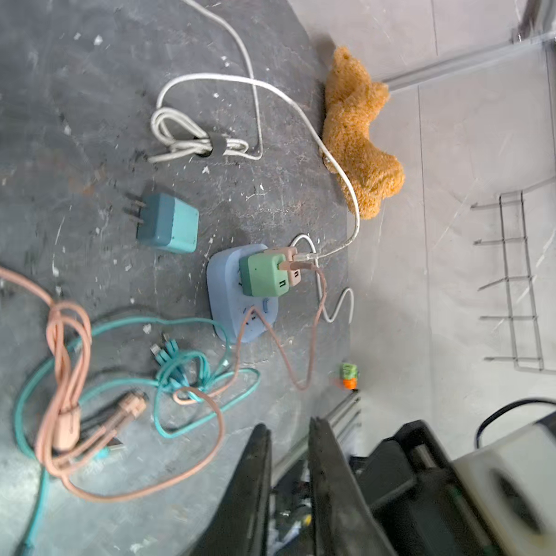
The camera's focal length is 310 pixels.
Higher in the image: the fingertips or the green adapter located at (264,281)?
The green adapter located at (264,281) is higher in the image.
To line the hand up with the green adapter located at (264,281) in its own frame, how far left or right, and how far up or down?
To center the green adapter located at (264,281) on the tool axis, the gripper moves 1.0 in left and 2.7 in down.
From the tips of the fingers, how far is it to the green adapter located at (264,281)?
The distance from the fingertips to the green adapter located at (264,281) is 9.0 in.
